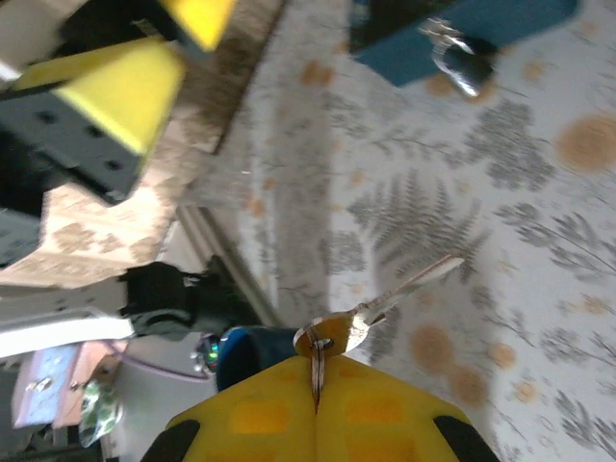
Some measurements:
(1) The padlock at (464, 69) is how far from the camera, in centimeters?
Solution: 31.3 cm
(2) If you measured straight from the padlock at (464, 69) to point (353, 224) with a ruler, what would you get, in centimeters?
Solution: 17.9 cm
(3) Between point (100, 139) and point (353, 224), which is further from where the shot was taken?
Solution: Point (353, 224)
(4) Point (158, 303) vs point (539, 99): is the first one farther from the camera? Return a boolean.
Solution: True
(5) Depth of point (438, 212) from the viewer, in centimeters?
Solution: 33.6 cm
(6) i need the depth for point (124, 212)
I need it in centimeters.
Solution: 71.9 cm
